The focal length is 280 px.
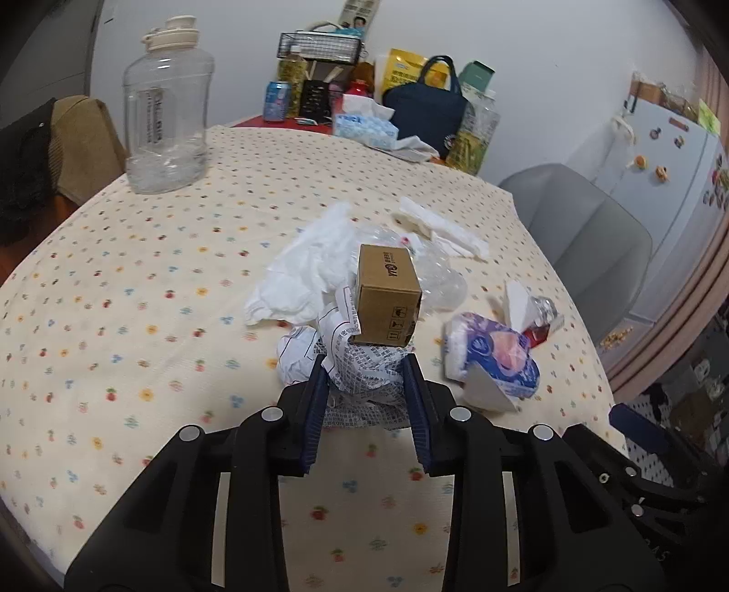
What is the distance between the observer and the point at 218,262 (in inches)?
8.01

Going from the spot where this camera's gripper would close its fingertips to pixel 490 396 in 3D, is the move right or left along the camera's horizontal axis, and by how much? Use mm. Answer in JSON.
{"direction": "right", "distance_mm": 77}

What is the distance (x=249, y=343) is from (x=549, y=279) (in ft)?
1.223

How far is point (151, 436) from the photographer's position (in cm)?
10.0

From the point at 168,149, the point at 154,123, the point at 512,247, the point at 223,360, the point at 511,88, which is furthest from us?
the point at 511,88

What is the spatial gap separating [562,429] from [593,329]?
0.445 meters

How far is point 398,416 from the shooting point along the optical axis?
11.8cm

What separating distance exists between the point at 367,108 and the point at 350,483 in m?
0.641

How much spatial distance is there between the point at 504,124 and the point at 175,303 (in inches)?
45.78

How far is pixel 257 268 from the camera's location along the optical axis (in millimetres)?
209

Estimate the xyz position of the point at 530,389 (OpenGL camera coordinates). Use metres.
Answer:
(0.116, -0.068, -0.162)

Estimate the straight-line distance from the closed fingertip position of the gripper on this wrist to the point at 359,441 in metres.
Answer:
0.045

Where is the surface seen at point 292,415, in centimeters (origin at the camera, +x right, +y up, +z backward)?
(-2.2, -3.9, -8.0)

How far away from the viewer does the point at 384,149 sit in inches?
21.89

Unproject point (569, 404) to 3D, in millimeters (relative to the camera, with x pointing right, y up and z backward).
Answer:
(178, -97, -180)

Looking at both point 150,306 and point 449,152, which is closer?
point 150,306

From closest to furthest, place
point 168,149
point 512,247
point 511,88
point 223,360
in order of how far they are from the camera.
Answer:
point 223,360 → point 168,149 → point 512,247 → point 511,88

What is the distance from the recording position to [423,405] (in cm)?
8.3

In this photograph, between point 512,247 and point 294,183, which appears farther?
point 512,247

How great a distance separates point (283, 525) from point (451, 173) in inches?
24.45

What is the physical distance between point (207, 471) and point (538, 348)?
0.264 m

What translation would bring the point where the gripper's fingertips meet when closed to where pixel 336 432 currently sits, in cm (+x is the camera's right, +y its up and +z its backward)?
(-1.4, -4.0, -0.5)

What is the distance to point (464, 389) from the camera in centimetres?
16.9

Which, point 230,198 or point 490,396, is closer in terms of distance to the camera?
point 490,396

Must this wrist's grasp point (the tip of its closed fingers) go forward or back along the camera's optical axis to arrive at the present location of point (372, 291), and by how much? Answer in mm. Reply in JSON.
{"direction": "back", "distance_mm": 33}

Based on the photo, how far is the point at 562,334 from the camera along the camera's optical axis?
0.816ft

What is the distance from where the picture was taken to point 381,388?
0.348 feet
